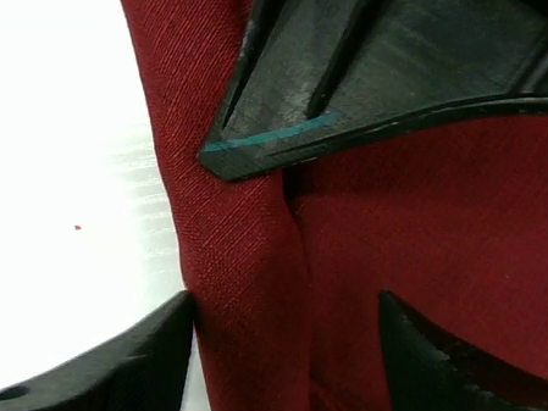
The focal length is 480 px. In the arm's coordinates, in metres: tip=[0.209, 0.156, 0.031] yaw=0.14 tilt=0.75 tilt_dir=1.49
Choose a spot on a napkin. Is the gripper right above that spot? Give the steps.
Napkin: pixel (243, 307)
Spot straight below the gripper: (283, 301)
Error right in the image ≈ -0.013 m
Error up in the image ≈ 0.000 m
Image right, in the arm's axes = (cos(yaw), sin(yaw)) = (cos(0.14), sin(0.14)) = (0.990, 0.140)
Image up, in the arm's axes = (-sin(yaw), cos(yaw)) = (-0.140, 0.990)
Move = error right · image right + error up · image up = -0.013 · (0.990, 0.140) + 0.000 · (-0.140, 0.990) = (-0.013, -0.002) m
Goal = tip + move = (0.209, 0.156) + (-0.013, -0.002) = (0.196, 0.154) m
Distance to move = √((-0.013)² + (-0.002)²) = 0.013 m
Lined up (within 0.02 m)? 0.013 < 0.02, so yes
